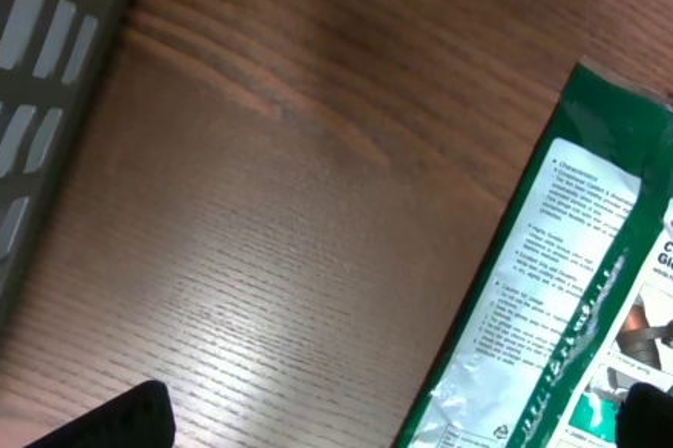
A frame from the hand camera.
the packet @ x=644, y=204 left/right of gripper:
Right
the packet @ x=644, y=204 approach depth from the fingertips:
6.7 in
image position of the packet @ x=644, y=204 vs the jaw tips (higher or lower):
Higher
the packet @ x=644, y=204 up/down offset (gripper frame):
Down: 1.1 in
